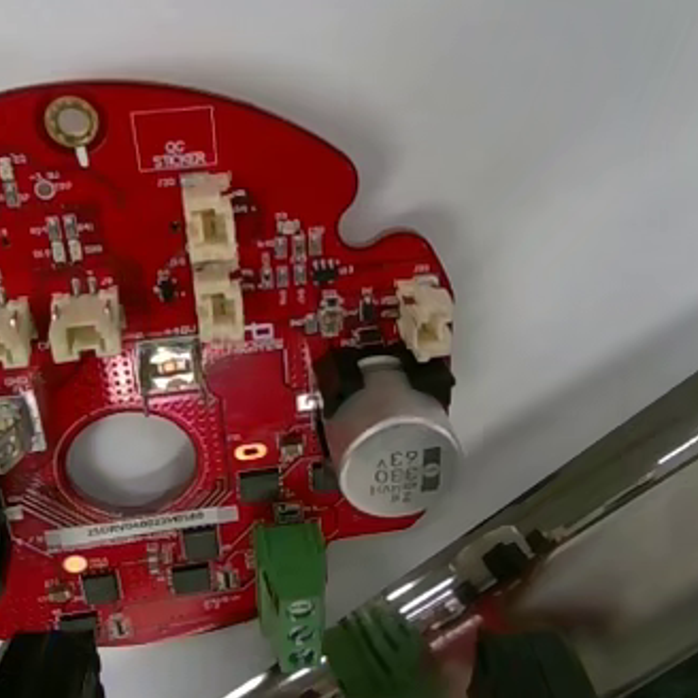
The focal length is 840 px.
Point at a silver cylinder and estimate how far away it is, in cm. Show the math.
Pixel: (388, 443)
Opposite edges: (345, 402), (441, 498)
Size in the image = √((441 - 345)² + (498 - 402)²) = 136 px
Real size ≈ 1.7 cm
Depth = focal length · real size / size in the image = 840 · 1.7 / 136 = 10.5 cm
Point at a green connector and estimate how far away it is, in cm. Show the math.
Pixel: (290, 571)
Opposite edges: (290, 524), (290, 671)
Size in the image = 671 - 524 = 147 px
Real size ≈ 2.1 cm
Depth = focal length · real size / size in the image = 840 · 2.1 / 147 = 12.0 cm
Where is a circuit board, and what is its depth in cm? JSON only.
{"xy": [45, 269], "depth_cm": 10.1}
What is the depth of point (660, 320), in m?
0.129
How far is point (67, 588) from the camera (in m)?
0.125
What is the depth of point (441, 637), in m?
0.128
